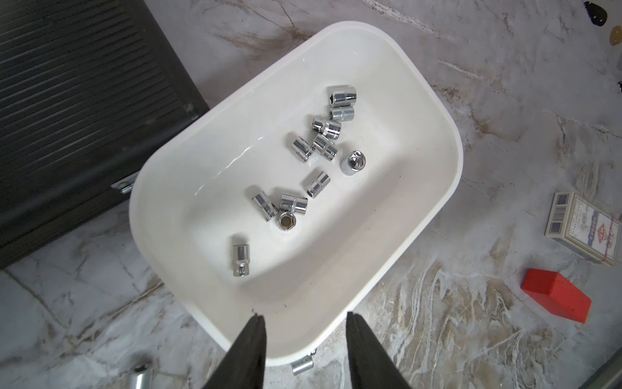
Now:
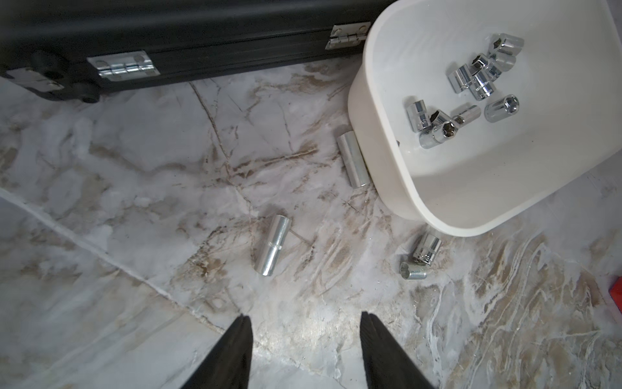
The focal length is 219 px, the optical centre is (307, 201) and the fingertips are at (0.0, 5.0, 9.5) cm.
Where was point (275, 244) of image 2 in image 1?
out of view
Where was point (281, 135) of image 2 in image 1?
[122, 281]
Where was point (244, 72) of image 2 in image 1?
[63, 235]
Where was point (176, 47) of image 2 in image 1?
out of view
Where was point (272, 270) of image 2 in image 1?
out of view
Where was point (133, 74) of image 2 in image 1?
out of view
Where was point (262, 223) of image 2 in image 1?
[124, 380]
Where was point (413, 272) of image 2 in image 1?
[297, 368]
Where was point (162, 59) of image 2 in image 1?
out of view
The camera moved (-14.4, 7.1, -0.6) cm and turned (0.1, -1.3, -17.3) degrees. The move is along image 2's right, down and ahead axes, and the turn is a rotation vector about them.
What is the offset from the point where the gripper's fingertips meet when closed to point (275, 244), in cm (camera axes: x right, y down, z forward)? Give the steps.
In image 1: out of view, so can't triangulate
Depth ≈ 18.0 cm
Right of the camera ≈ -2.6 cm
Down from the camera ≈ 3.2 cm
From the fingertips = (right, down, depth) - fingertips = (-2.6, 3.2, 18.0) - (0.0, 5.0, 9.5) = (-2.6, -1.8, 8.5) cm
Is that point where the fingertips would close? no
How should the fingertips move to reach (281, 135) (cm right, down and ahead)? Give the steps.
In image 1: (122, 281)
Lens distortion: small
Without the rotation = (122, 281) rotated by (-0.1, 1.3, 17.3) degrees = (115, 223)
Shift in x = 115 - 281 = -166 px
Pixels from centre = 115 - 307 = -192 px
Depth = (focal length * move right - pixels from centre * move ahead) / shift = (219 * (-14.4) - (-192) * (-0.6)) / (-166) = (-3153.6 - 115.2) / (-166) = -3268.8 / (-166) = 19.7 cm
Right of the camera ≈ -2.3 cm
Down from the camera ≈ -5.6 cm
From the fingertips = (right, down, depth) - fingertips = (-2.3, -5.6, 19.7) - (0.0, 5.0, 9.5) = (-2.3, -10.6, 10.2) cm
Is that point where the fingertips would close? no
